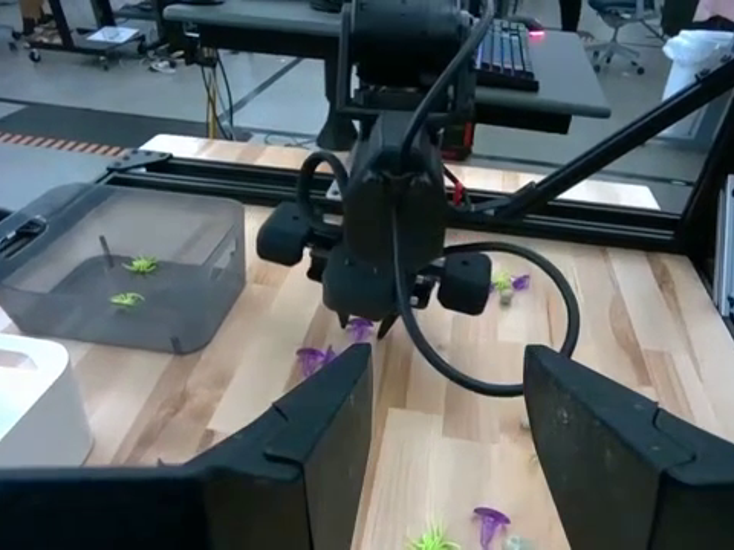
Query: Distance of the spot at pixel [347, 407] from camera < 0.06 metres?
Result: Nope.
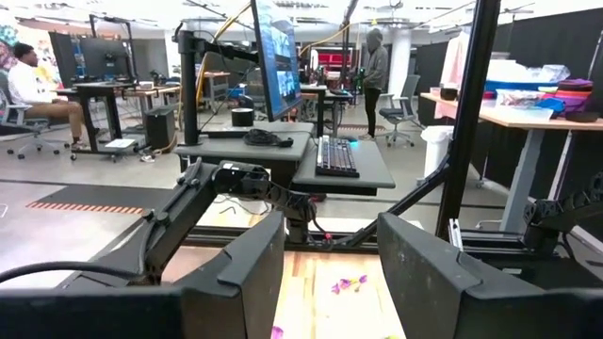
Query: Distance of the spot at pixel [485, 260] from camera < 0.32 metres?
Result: Nope.
